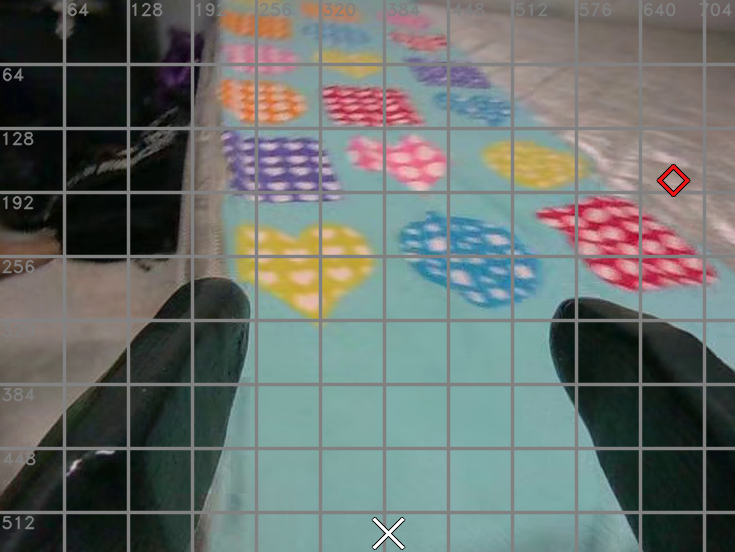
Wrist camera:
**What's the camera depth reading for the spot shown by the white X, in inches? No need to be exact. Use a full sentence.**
In this image, the depth of the spot shown by the white X is roughly 10 inches.

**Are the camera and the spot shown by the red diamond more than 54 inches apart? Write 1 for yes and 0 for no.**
0

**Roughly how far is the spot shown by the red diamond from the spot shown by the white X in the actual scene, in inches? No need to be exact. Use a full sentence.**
The distance of the spot shown by the red diamond from the spot shown by the white X is about 24 inches.

